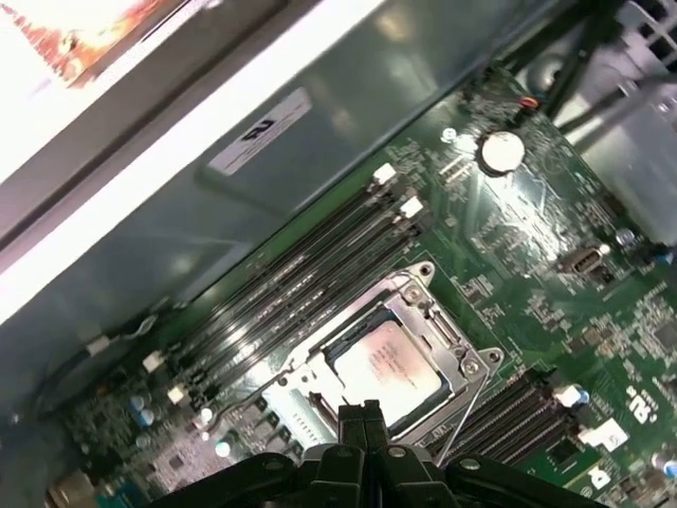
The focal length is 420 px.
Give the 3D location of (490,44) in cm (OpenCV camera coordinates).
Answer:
(7.2, -10.0, 19.5)

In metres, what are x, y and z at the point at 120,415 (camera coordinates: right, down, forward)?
(-0.118, 0.086, 0.227)

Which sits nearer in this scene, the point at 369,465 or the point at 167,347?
the point at 369,465

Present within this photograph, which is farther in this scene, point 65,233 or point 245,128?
point 245,128

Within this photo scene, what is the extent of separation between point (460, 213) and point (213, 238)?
4.84 inches

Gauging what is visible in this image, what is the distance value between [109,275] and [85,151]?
0.06 meters

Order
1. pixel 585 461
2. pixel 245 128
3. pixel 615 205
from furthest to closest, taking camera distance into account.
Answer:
pixel 615 205, pixel 585 461, pixel 245 128

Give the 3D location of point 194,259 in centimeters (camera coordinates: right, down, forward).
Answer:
(-5.8, 0.1, 17.2)

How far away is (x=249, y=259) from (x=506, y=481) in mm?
157

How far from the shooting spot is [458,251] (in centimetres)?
21.3

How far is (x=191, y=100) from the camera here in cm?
6.9

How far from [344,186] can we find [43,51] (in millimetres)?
200

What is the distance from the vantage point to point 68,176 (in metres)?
0.07

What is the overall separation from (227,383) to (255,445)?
0.04m

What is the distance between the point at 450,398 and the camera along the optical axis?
0.685ft

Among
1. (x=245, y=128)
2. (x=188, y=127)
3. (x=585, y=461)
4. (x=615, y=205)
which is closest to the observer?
(x=188, y=127)

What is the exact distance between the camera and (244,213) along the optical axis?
158mm

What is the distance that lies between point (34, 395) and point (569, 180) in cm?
26.2

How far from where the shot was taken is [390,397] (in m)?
0.21

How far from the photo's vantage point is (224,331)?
220 millimetres

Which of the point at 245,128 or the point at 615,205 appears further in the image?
the point at 615,205

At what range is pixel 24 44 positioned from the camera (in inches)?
9.76

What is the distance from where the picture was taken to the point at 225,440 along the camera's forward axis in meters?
0.22
